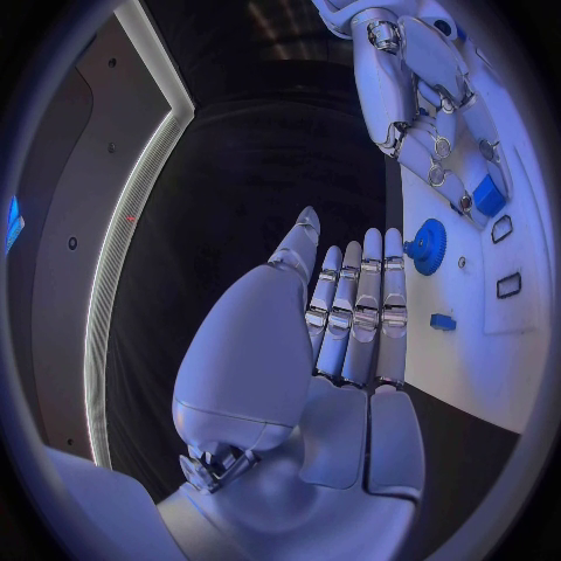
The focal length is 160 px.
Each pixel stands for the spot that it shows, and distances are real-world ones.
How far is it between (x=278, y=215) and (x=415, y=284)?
1.665 feet

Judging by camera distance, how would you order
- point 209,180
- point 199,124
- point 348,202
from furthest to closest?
point 199,124, point 209,180, point 348,202

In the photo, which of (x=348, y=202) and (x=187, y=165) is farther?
(x=187, y=165)

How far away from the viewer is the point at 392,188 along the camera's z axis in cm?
29.7

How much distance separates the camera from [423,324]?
0.153 meters

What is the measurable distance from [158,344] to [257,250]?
0.591m

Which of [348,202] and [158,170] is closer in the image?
[348,202]

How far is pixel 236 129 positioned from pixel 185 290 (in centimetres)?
81.5

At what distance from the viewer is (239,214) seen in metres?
0.636

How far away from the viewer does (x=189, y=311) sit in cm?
58.9

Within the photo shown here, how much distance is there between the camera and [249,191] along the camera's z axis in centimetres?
65.1

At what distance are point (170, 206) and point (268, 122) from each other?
2.292 ft

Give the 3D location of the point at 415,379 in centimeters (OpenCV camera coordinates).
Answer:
(16.2, 9.6, 14.1)

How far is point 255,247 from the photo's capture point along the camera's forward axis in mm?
589

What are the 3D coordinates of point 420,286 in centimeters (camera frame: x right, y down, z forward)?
(19.0, 0.6, 17.4)

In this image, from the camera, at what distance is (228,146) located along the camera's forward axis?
0.758 metres

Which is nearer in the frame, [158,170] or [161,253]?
[161,253]

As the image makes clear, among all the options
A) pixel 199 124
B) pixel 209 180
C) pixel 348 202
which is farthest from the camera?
pixel 199 124

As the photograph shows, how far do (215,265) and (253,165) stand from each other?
424mm

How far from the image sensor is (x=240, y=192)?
661 millimetres

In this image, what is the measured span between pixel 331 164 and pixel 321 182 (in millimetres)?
100

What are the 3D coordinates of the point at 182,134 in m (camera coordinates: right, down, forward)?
(-0.858, -1.000, 0.966)

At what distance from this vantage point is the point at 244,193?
654 mm
